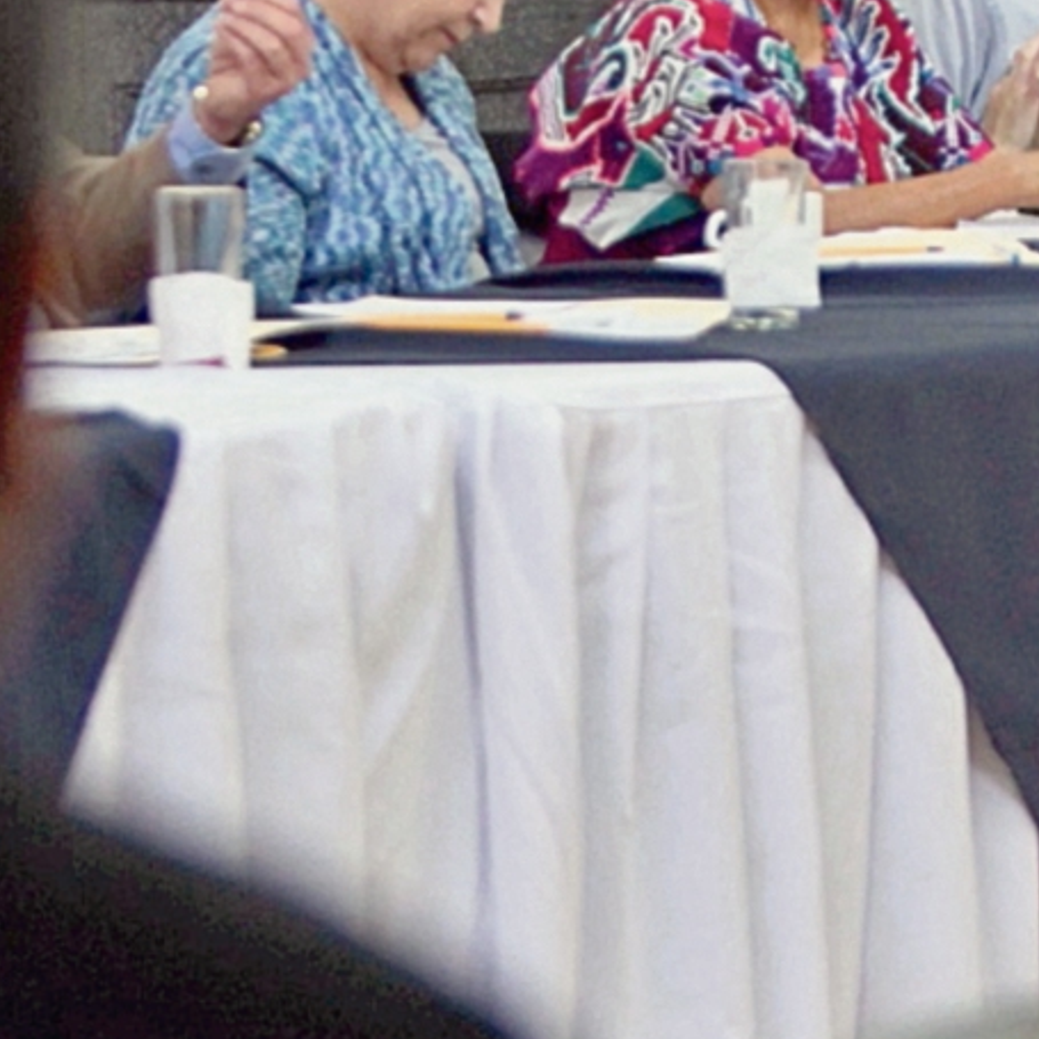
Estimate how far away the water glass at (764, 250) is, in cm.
552.7
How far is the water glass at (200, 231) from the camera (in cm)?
476.1
